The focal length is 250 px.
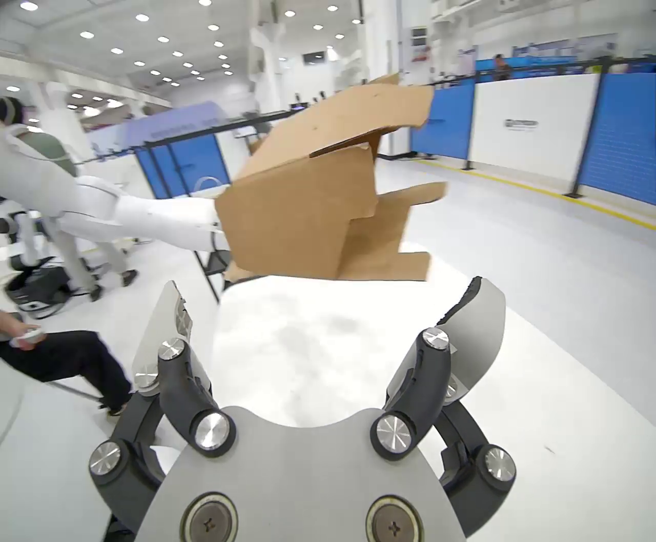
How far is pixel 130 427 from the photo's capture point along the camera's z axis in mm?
74

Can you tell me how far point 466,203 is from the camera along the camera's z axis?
238.1cm

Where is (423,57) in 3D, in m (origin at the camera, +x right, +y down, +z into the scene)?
(1.585, -2.991, 3.414)

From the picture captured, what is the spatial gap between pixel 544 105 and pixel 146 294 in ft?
13.259

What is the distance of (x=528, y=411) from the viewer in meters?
0.306

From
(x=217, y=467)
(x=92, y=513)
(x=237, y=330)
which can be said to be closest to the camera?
(x=217, y=467)

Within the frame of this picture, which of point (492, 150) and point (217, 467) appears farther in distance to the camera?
point (492, 150)

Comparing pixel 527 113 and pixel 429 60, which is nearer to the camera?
pixel 527 113

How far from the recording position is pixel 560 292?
124.3 centimetres

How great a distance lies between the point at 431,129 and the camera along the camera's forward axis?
393.9 cm

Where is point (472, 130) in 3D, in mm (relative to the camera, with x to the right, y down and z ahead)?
(2110, -1759, 3161)

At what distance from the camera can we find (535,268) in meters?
1.435

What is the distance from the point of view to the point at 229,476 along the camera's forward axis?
0.167ft

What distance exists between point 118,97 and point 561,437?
20.946 feet

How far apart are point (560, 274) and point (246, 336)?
178.8 centimetres

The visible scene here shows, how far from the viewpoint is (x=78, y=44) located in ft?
11.153

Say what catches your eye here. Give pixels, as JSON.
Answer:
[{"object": "carton", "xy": [308, 216]}]

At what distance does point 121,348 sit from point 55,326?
96.8 cm
